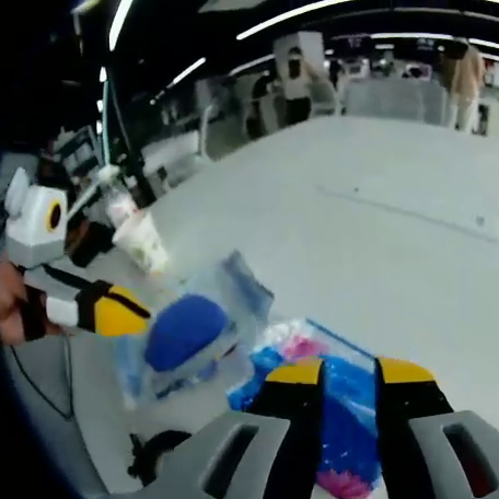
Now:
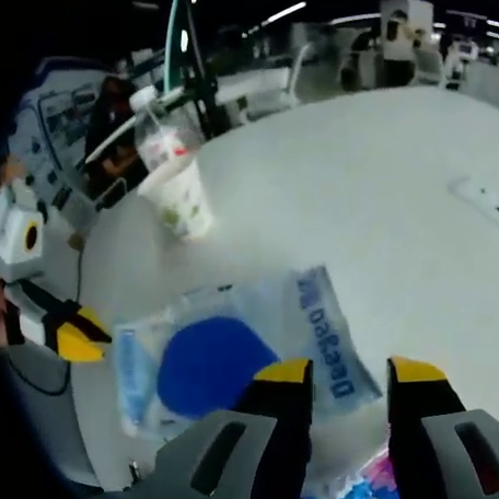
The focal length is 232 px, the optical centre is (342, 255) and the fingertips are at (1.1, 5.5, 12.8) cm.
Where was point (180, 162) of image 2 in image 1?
[138, 216]
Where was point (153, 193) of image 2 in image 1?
[124, 238]
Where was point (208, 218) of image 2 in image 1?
[164, 252]
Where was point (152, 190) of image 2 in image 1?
[123, 237]
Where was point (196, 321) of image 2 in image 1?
[169, 303]
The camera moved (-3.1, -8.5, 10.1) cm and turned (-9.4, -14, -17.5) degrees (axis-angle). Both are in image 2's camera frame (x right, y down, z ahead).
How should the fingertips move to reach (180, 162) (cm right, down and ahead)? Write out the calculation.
Same point in image 1: (138, 216)
Lens distortion: too large to triangulate
Depth: about 19.2 cm
Right of the camera: about -17.8 cm
Down from the camera: about -10.2 cm
Offset = (right, down, depth) - fingertips = (-17.8, -10.2, 19.2) - (1.1, 5.5, 12.8) = (-18.9, -15.7, 6.4) cm
Is that point where the fingertips would close? no
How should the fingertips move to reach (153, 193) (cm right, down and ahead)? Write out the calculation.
Same point in image 1: (124, 238)
Lens distortion: too large to triangulate
Depth: about 15.3 cm
Right of the camera: about -17.2 cm
Down from the camera: about -5.7 cm
Offset = (right, down, depth) - fingertips = (-17.2, -5.7, 15.3) - (1.1, 5.5, 12.8) = (-18.3, -11.2, 2.5) cm
Is that point where the fingertips would close? no
